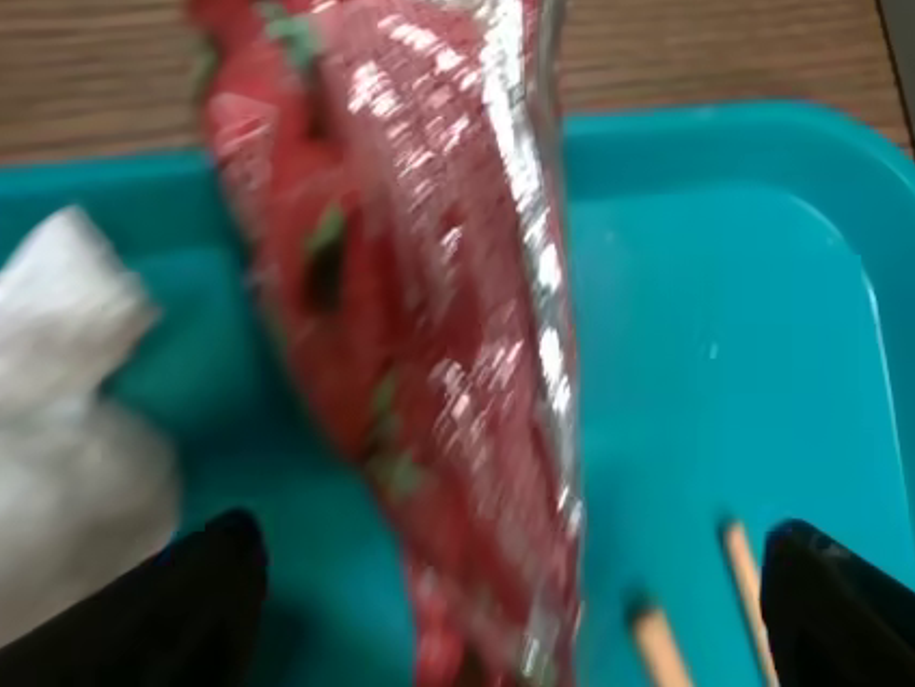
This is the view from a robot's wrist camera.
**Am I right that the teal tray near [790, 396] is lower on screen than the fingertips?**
No.

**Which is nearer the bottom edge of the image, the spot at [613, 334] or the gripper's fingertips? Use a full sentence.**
The gripper's fingertips are nearer the bottom of the image than the spot at [613, 334].

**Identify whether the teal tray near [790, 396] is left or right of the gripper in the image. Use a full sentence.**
With the gripper as reference, the teal tray sits to the right.

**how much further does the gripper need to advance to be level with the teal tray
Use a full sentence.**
Measured along the approach axis, the fingertips are short of the teal tray by 0.064 meters.

